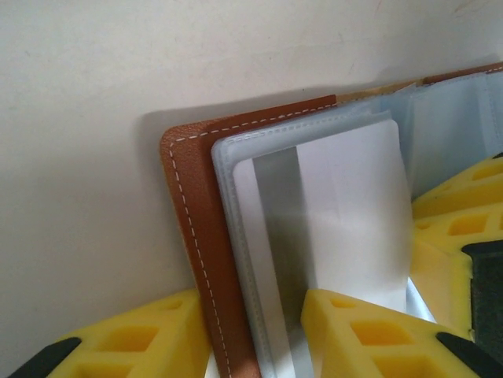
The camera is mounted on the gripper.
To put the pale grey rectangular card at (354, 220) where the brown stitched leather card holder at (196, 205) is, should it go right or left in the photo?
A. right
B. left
B
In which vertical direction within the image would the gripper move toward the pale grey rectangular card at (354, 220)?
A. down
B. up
B
